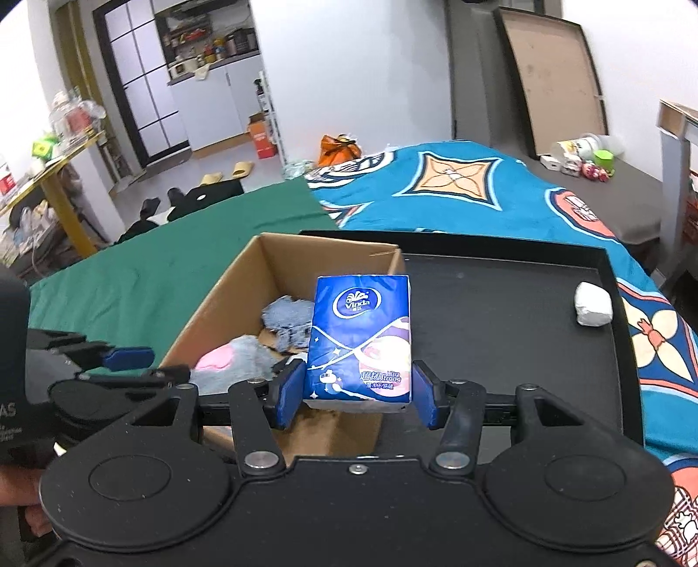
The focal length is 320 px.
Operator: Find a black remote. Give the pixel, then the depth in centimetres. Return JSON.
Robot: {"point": null, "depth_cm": null}
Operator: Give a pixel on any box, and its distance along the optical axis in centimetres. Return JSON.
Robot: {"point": [217, 305], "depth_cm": 25.4}
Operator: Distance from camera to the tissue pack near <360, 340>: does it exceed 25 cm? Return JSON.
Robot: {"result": false}
